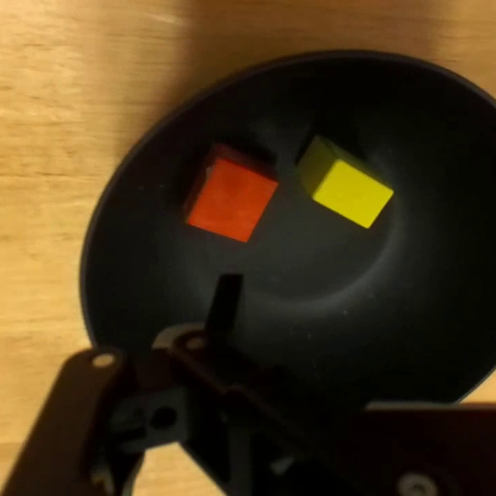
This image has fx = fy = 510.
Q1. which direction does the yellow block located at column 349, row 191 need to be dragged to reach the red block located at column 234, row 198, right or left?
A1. Left.

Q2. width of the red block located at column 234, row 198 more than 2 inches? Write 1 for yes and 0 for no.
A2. 0

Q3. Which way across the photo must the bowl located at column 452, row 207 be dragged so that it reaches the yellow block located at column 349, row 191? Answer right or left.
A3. Left.

